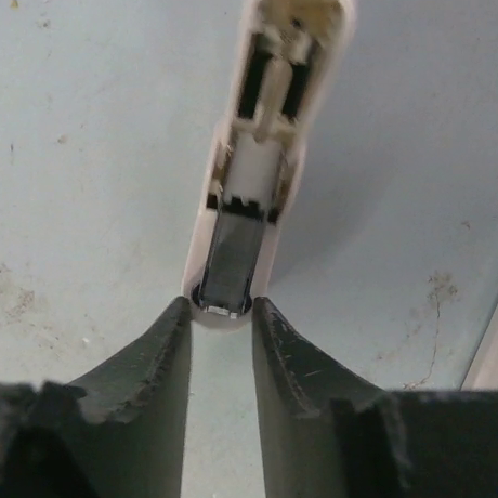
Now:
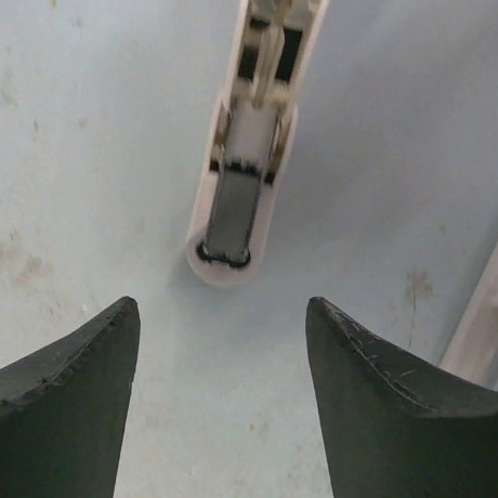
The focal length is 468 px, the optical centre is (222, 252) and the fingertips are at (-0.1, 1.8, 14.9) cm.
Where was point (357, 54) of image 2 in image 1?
[367, 37]
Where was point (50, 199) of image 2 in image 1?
[36, 227]
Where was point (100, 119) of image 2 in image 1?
[80, 134]
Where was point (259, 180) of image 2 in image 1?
[262, 220]
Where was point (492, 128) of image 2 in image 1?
out of view
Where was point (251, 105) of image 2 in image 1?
[253, 139]
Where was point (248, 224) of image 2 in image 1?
[249, 271]
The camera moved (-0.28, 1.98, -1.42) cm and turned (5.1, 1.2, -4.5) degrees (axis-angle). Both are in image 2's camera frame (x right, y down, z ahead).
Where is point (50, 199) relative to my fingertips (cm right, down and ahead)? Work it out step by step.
Same point in image 1: (36, 227)
Lens distortion: small
With the camera's turn undone = (36, 227) rotated by (-5.1, -1.2, 4.5) degrees = (26, 254)
Parallax in y = 254 - 199 = 55 px
Pixels from centre = 254 - 252 = 2 px
Depth = (focal length * move down - pixels from centre * move ahead) / parallax = (468 * 1.98 - 2 * (-1.42)) / 55 = (926.64 - (-2.84)) / 55 = 929.48 / 55 = 16.9 cm
Right of the camera = (x - centre x) * depth / focal length = (50 - 222) * 16.9 / 468 = -6.2 cm
Down from the camera = (y - centre y) * depth / focal length = (199 - 252) * 16.9 / 468 = -1.9 cm
Offset = (right, down, depth) - fingertips = (-6.2, -1.9, 16.9) - (-0.1, 1.8, 14.9) = (-6.1, -3.7, 2.0) cm
Between the fingers? no
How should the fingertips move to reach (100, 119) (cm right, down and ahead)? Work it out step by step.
Same point in image 1: (80, 134)
Lens distortion: small
With the camera's turn undone = (80, 134) rotated by (-5.1, -1.2, 4.5) degrees = (80, 166)
Parallax in y = 166 - 119 = 47 px
Pixels from centre = 166 - 252 = -86 px
Depth = (focal length * move down - pixels from centre * move ahead) / parallax = (468 * 1.98 - (-86) * (-1.42)) / 47 = (926.64 - 122.12) / 47 = 804.52 / 47 = 17.1 cm
Right of the camera = (x - centre x) * depth / focal length = (100 - 222) * 17.1 / 468 = -4.5 cm
Down from the camera = (y - centre y) * depth / focal length = (119 - 252) * 17.1 / 468 = -4.9 cm
Offset = (right, down, depth) - fingertips = (-4.5, -4.9, 17.1) - (-0.1, 1.8, 14.9) = (-4.4, -6.7, 2.2) cm
Between the fingers? no
